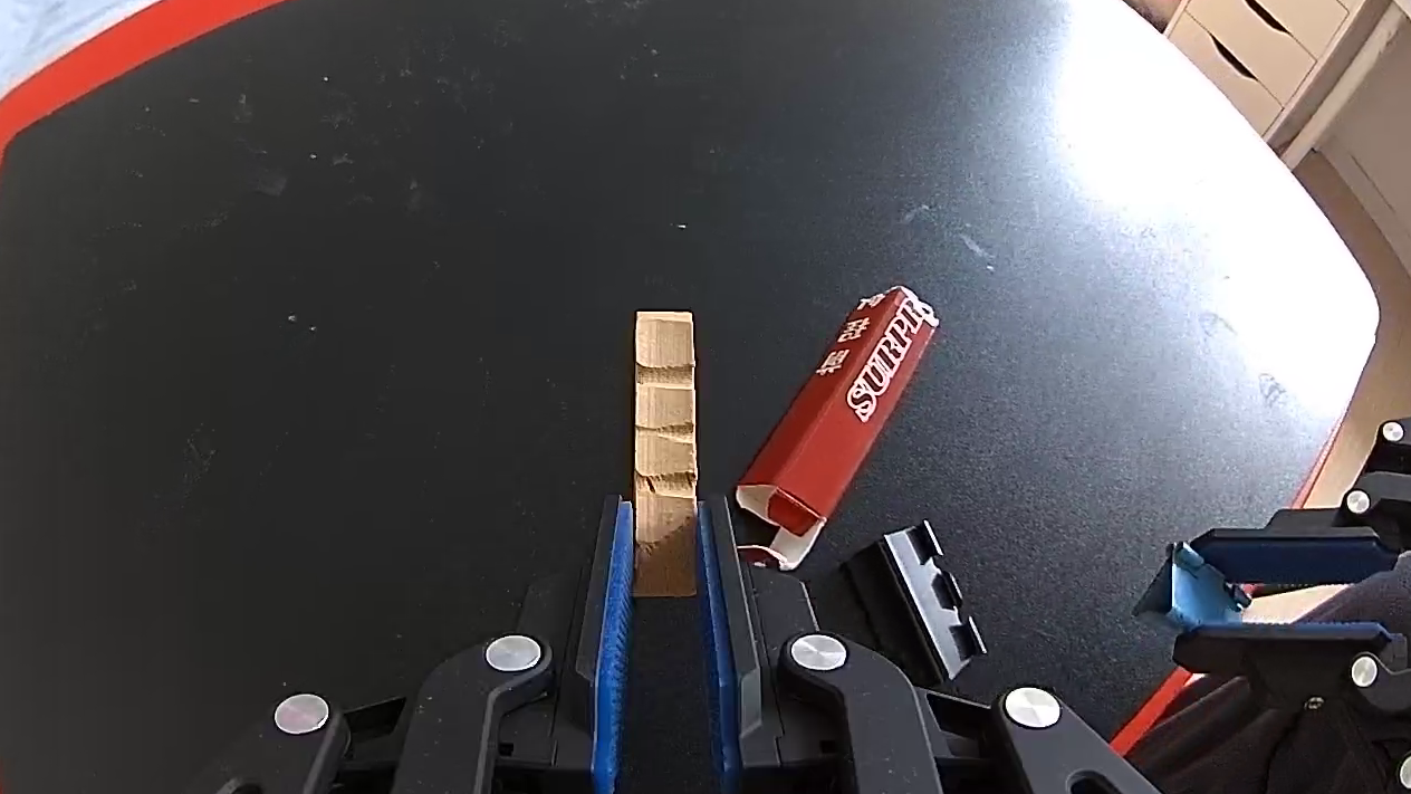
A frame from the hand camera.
A grasp on the red wrapper requires a jaw opening of about 0.024 metres.
Seen from the camera, of the small tan strip at (665,466) and the red wrapper the further one is the red wrapper.
